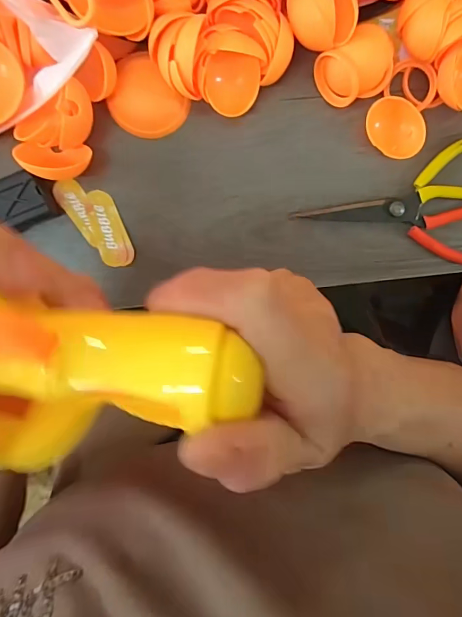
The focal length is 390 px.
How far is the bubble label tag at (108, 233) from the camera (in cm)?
26.6
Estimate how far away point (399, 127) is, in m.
0.264
